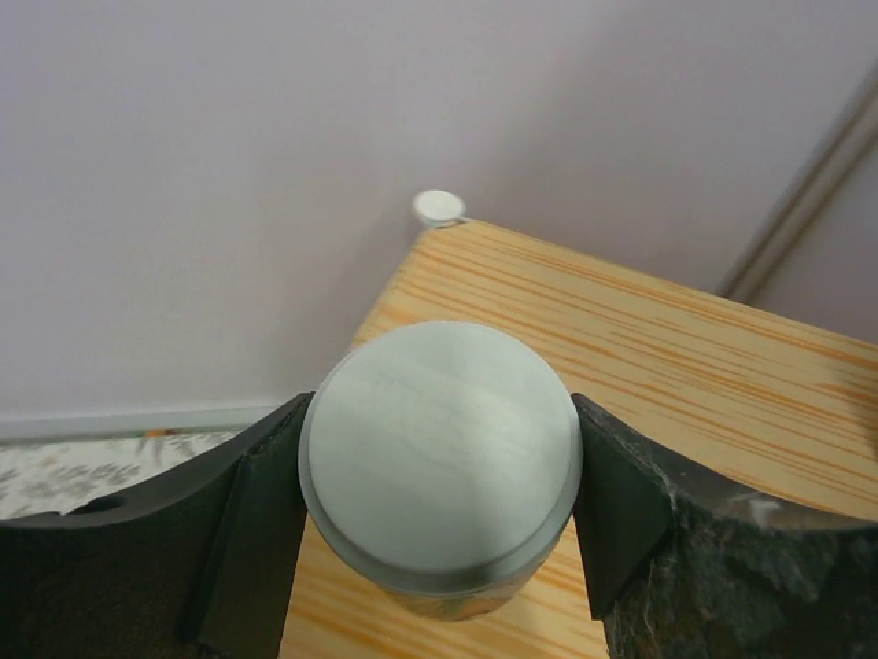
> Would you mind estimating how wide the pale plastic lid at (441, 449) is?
6.2 cm
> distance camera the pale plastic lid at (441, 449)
12.0 cm
